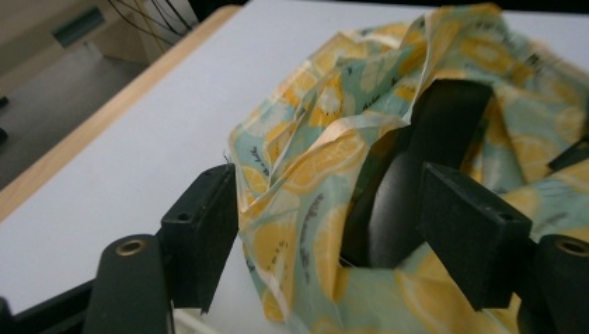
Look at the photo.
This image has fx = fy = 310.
closer: the spot at (x=75, y=100) or the spot at (x=415, y=268)	spot at (x=415, y=268)
Euclidean the spot at (x=76, y=174)–the spot at (x=190, y=218) (inches)	13
distance camera to the spot at (x=76, y=174) (inches)	13
depth reading for the spot at (x=3, y=164) (inches)	51
measured depth of the spot at (x=407, y=254) (inches)	7
larger camera distance the spot at (x=190, y=218) or the spot at (x=241, y=28)	spot at (x=241, y=28)
the spot at (x=75, y=100)–the spot at (x=407, y=254) distance (inches)	71
